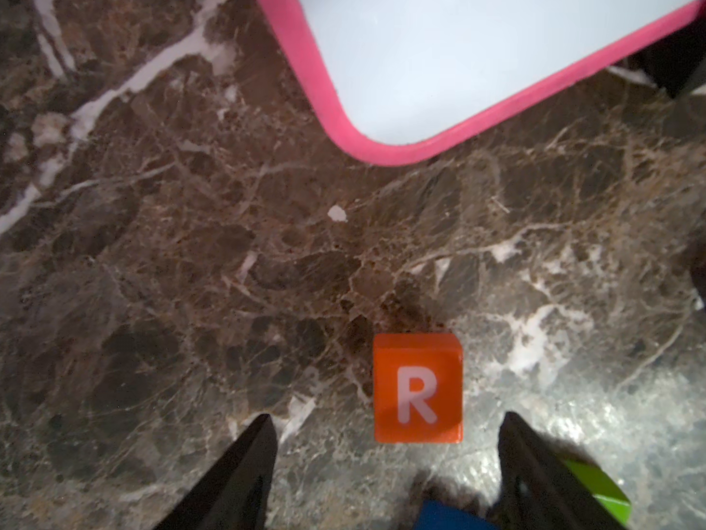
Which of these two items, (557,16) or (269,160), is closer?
(557,16)

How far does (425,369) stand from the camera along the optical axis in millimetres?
105

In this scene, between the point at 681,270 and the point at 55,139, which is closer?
the point at 681,270

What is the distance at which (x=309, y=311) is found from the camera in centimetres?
12.3

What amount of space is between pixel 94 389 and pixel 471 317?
0.145 m

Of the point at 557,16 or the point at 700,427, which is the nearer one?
the point at 557,16

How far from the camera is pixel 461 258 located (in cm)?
11.4

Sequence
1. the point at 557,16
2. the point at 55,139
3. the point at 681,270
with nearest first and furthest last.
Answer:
the point at 557,16 → the point at 681,270 → the point at 55,139

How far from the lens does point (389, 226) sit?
0.381 feet

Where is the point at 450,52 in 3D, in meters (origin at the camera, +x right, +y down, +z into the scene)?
(0.021, -0.043, 0.066)

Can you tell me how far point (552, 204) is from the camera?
0.108 m

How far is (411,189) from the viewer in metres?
0.114

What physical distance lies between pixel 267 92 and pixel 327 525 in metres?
0.153

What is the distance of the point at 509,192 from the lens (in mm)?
110

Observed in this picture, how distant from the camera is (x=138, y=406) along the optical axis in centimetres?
13.5

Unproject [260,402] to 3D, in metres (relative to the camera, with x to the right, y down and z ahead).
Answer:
(-0.034, 0.048, 0.129)

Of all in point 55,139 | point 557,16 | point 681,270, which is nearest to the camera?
point 557,16

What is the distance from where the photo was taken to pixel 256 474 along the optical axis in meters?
0.087

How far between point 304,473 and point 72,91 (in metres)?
0.157

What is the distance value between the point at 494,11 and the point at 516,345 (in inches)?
3.87

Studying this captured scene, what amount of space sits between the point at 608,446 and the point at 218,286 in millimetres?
156

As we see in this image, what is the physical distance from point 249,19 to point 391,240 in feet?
0.289

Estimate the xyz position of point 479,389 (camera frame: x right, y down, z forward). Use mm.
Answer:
(48, 43, 119)
